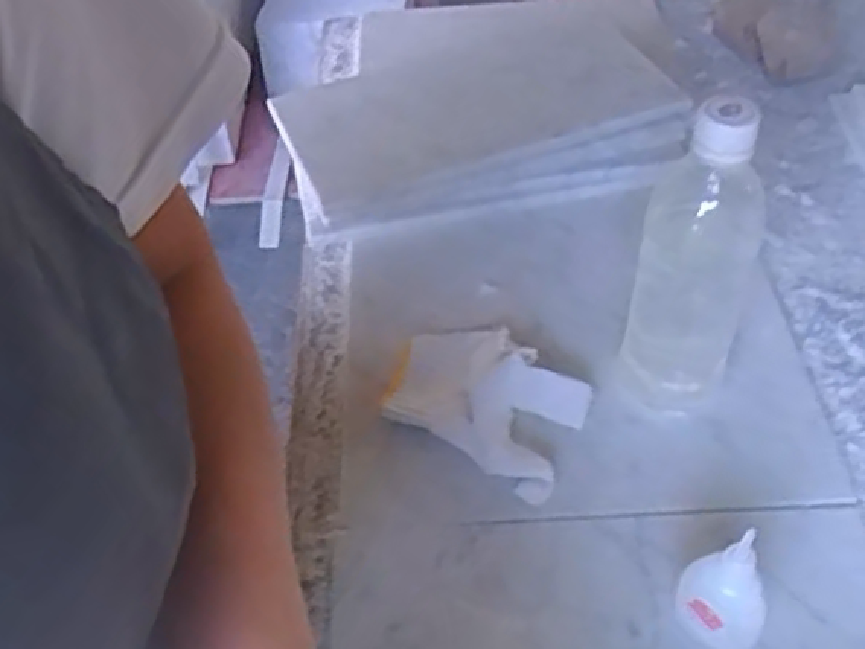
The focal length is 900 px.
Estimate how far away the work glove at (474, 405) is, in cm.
56.9
